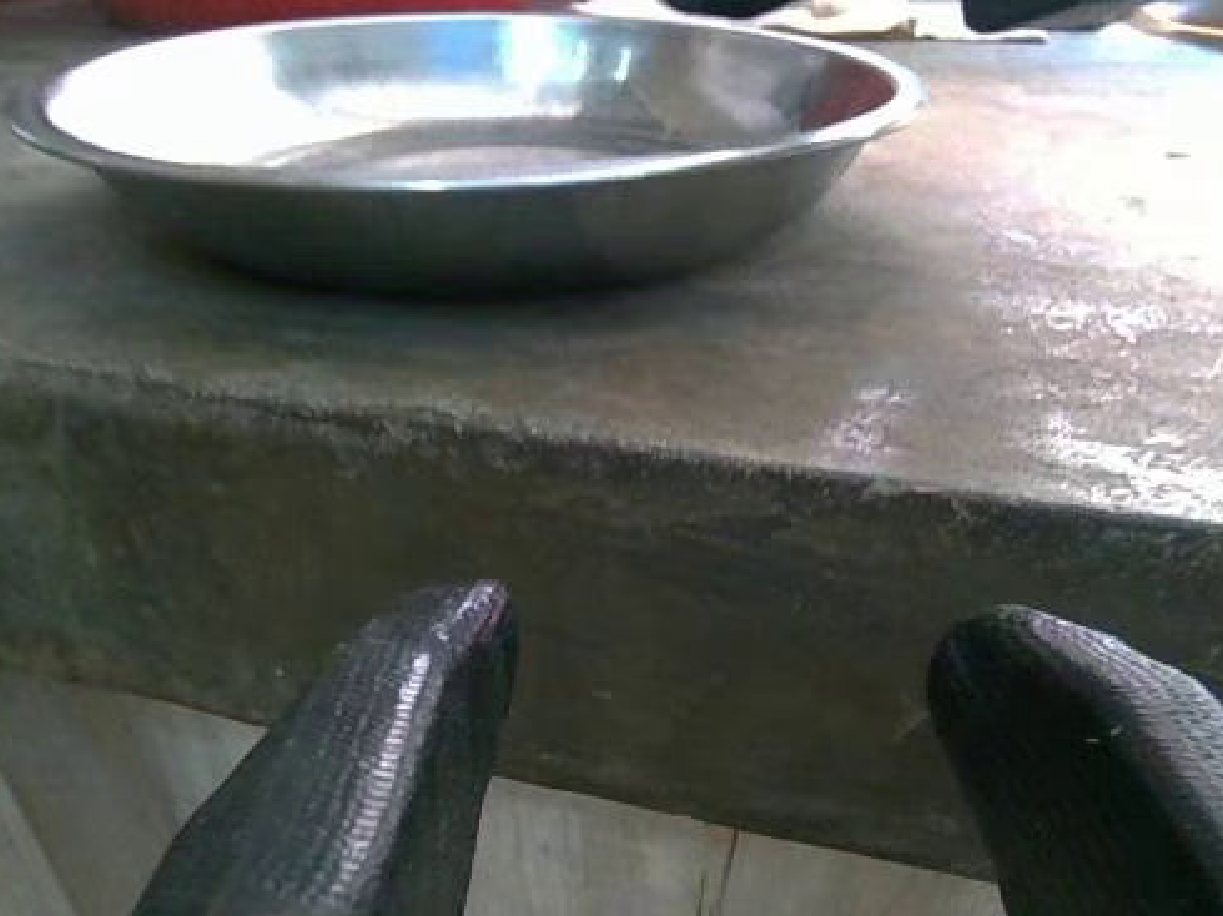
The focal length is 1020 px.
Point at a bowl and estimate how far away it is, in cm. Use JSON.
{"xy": [405, 153], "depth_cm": 26.4}
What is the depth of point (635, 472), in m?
0.14
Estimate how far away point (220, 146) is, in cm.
24.4
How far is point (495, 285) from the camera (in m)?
0.18
